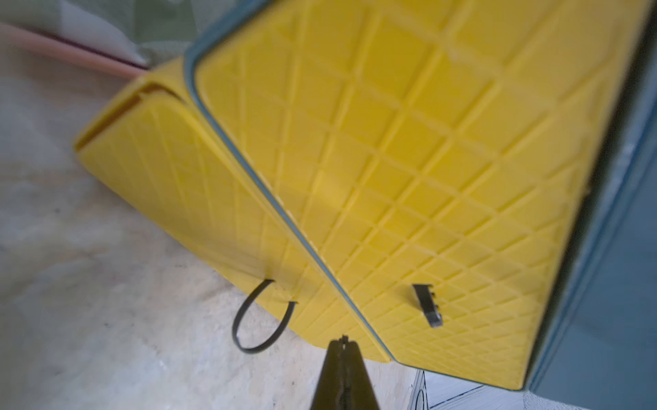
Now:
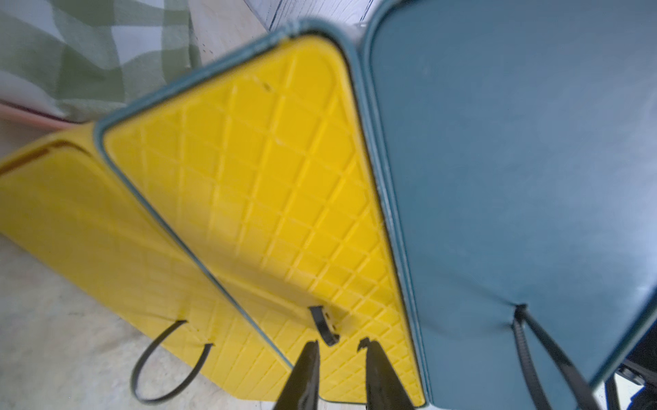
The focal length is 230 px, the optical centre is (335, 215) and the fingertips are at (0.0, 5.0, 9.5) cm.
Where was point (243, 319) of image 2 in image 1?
[332, 286]
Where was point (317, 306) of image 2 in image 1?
[424, 285]
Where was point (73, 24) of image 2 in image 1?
out of view
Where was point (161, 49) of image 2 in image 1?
out of view
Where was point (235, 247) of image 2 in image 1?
[340, 214]
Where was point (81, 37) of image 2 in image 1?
out of view
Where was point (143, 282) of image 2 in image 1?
[235, 243]
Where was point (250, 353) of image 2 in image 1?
[333, 315]
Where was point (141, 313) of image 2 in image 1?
[233, 268]
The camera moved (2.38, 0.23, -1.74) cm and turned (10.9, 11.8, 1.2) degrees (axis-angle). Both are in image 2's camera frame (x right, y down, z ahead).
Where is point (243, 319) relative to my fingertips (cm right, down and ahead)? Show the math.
Same point in image 1: (332, 286)
Lens distortion: small
With the camera's turn undone = (332, 286) rotated by (-10.9, -11.8, -1.2) degrees = (284, 341)
Disparity in x = 284 - 243 = 41 px
Pixels from centre = 284 - 335 = -51 px
Depth = (focal length · move right - pixels from centre · move ahead) / disparity = (230 · 2.38 - (-51) · (-1.74)) / 41 = (547.4 - 88.74) / 41 = 458.66 / 41 = 11.2 cm
Right of the camera ≈ -4.5 cm
Down from the camera ≈ 4.7 cm
From the fingertips = (right, down, depth) - fingertips = (-4.5, 4.7, 11.2) - (0.0, 5.0, 9.5) = (-4.5, -0.3, 1.7) cm
Between the fingers? no
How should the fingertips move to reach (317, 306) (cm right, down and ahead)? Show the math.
Same point in image 1: (424, 285)
Lens distortion: small
With the camera's turn undone = (424, 285) rotated by (-10.9, -11.8, -1.2) degrees = (379, 329)
Disparity in x = 379 - 317 = 62 px
Pixels from centre = 379 - 335 = 44 px
Depth = (focal length · move right - pixels from centre · move ahead) / disparity = (230 · 2.38 - 44 · (-1.74)) / 62 = (547.4 - (-76.56)) / 62 = 623.96 / 62 = 10.1 cm
Right of the camera ≈ -0.8 cm
Down from the camera ≈ 3.7 cm
From the fingertips = (right, down, depth) - fingertips = (-0.8, 3.7, 10.1) - (0.0, 5.0, 9.5) = (-0.8, -1.3, 0.6) cm
Between the fingers? maybe
